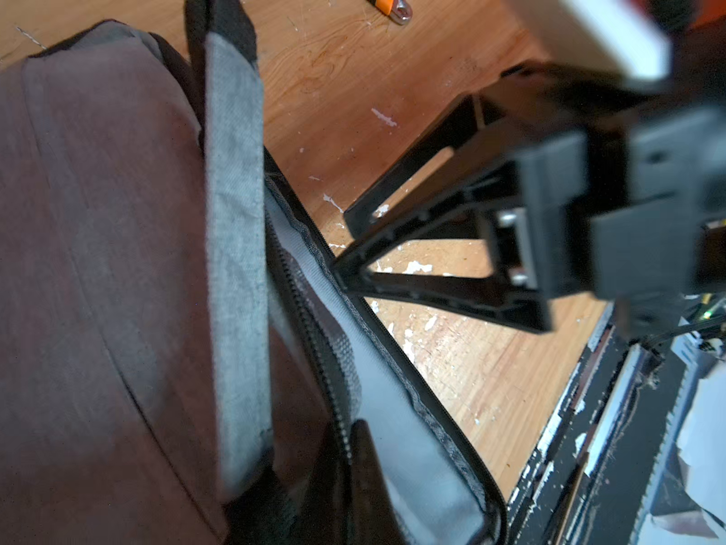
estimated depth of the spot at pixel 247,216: 3.4 inches.
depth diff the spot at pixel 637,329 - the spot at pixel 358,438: 1.1 inches.
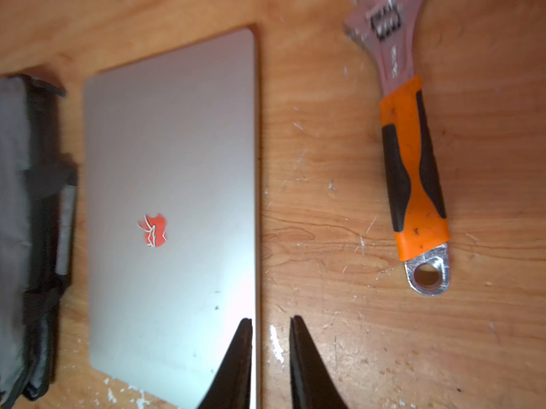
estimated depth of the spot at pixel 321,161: 6.5 inches.
